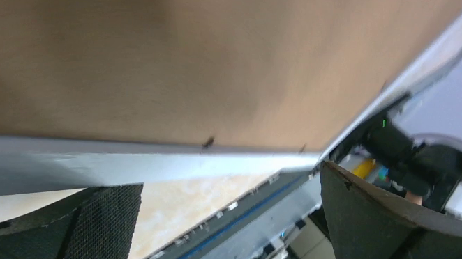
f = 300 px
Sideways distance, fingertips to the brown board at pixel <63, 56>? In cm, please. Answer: left 4.4
